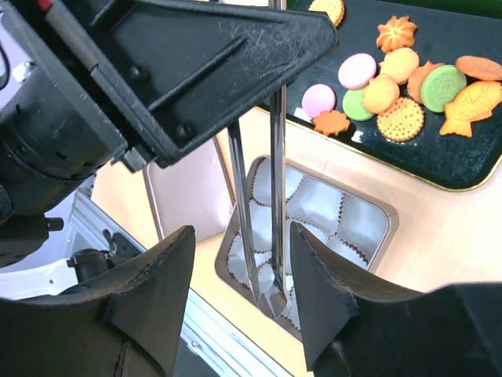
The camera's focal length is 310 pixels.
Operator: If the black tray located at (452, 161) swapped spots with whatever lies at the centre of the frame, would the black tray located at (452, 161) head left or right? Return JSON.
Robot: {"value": "left"}
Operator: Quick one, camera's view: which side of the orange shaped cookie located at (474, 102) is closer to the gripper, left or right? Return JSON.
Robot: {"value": "left"}
